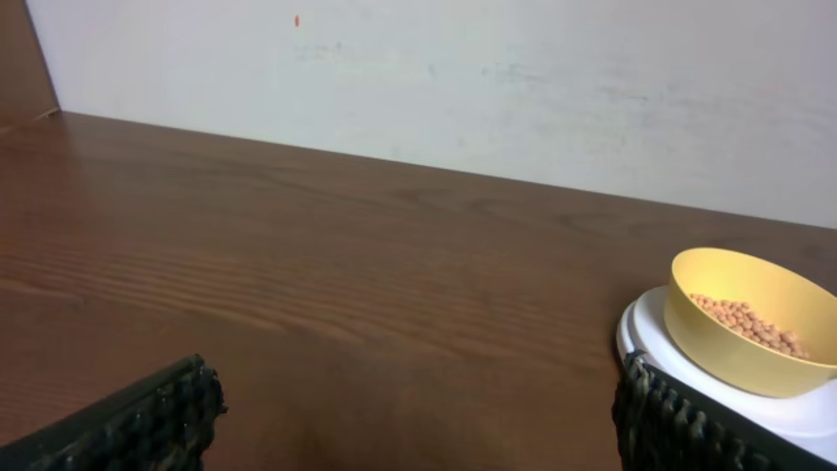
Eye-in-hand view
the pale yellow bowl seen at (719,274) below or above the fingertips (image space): above
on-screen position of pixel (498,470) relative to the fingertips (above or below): below
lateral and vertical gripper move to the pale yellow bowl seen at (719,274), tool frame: right by 9.4 in and down by 4.0 in
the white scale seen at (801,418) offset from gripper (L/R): right by 9.3 in
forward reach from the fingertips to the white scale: 4.5 in
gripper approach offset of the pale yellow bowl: 8.6 in
